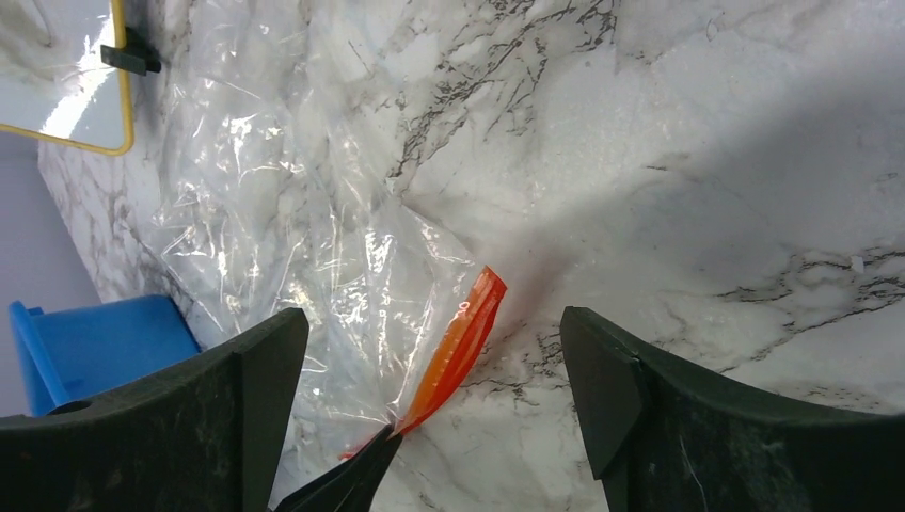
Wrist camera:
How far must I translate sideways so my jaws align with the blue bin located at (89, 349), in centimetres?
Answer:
33.5 left
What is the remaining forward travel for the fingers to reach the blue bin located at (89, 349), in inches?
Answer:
5.2
